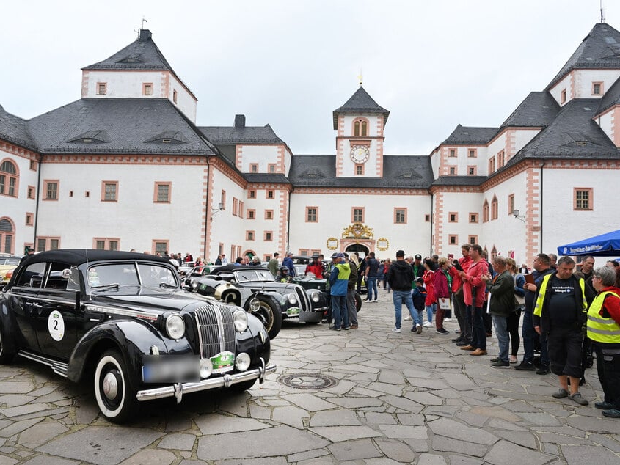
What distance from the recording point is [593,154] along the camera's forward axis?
27680 millimetres

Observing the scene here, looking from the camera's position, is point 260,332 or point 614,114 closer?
point 260,332

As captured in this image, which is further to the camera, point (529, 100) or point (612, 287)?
point (529, 100)

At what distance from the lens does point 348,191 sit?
40983 millimetres

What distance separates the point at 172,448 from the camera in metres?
3.94

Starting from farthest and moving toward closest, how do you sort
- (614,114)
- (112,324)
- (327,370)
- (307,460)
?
(614,114) > (327,370) > (112,324) > (307,460)

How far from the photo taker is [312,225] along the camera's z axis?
40.9 meters

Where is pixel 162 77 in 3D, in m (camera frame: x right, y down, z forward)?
(-11.81, -12.43, 36.15)

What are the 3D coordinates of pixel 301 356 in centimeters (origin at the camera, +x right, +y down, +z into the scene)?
(-15, 213, 772)

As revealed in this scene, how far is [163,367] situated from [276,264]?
13422mm

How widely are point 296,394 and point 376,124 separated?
3971cm

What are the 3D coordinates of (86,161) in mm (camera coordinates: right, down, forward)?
(-14854, -4699, 29980)

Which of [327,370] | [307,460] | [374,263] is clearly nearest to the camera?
[307,460]

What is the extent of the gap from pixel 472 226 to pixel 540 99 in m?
11.7

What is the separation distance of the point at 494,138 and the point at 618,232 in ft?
92.7

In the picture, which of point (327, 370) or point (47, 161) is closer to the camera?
point (327, 370)

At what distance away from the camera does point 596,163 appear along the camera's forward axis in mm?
27819

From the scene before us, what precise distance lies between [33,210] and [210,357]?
30195 millimetres

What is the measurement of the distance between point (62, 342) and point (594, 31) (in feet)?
151

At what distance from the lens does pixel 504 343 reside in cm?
739

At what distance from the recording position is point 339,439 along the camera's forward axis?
4.19 meters

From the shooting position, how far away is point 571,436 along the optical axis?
4.38 metres

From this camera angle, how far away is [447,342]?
948 centimetres
